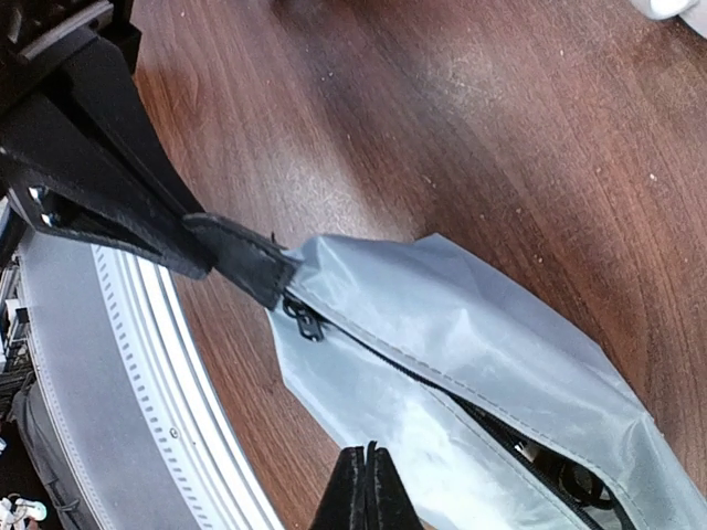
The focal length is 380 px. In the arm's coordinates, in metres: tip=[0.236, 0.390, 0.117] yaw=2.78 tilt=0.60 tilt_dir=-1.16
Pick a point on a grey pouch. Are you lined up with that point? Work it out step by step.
Grey pouch: pixel (413, 350)
Where the gripper would land if lowered straight down: (392, 433)
Offset right in the image: about 0.010 m
Offset up in the image: about 0.031 m
Image right, in the arm's axes = (cos(yaw), sin(yaw)) = (cos(2.78), sin(2.78)) = (-0.935, 0.354)
Image up, in the arm's axes = (-sin(yaw), cos(yaw)) = (-0.354, -0.935)
Move = offset right * image right + offset up * image up = 0.010 * (-0.935, 0.354) + 0.031 * (-0.354, -0.935) = (-0.020, -0.025) m
Goal = tip + move = (0.236, 0.390) + (-0.020, -0.025) = (0.216, 0.365) m
Distance to move = sqrt((-0.020)^2 + (-0.025)^2) = 0.032 m
Lined up (within 0.02 m)? 0.032 >= 0.02, so no
